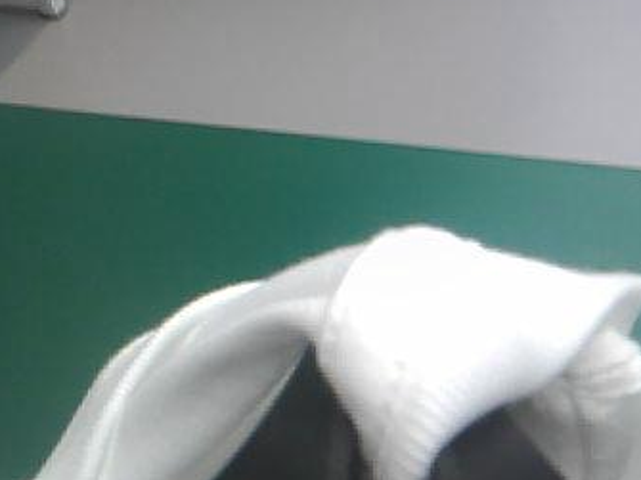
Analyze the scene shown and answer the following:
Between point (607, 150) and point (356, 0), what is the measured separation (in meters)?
0.83

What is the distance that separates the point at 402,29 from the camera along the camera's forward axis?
2.28 meters

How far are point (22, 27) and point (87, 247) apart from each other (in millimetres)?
1894

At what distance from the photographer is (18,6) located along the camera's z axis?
260.7cm

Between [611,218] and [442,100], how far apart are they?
4.396ft

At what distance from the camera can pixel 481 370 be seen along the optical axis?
0.316 feet

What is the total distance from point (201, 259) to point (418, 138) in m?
1.25

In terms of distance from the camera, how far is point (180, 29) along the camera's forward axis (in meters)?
2.42

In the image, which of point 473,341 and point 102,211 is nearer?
point 473,341

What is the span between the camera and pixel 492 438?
9.1 cm

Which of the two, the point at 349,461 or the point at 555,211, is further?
the point at 555,211

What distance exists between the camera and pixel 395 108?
2080 millimetres

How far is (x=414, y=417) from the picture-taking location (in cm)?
9.2

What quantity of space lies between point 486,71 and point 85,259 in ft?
4.82

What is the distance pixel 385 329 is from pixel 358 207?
72.0 cm

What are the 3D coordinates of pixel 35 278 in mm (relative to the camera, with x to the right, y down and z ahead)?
(-239, 31, 822)

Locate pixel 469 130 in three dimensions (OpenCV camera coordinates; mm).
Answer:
(318, -231, 1986)

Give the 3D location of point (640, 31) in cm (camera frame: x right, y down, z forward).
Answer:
(74.0, -48.1, 211.9)

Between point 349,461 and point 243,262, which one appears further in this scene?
point 243,262

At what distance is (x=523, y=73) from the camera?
208.9 centimetres

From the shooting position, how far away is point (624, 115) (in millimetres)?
1937
